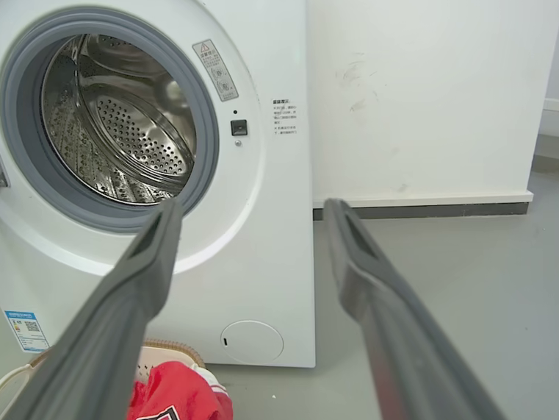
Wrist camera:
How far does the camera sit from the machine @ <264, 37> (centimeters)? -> Around 41.6 cm.
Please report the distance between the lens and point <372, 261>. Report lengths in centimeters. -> It's about 8.5 cm away.
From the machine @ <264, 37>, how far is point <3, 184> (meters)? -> Around 0.486 m, point to point.
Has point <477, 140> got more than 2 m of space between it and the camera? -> No.
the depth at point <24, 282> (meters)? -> Roughly 0.626 m.
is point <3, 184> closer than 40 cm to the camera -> No.
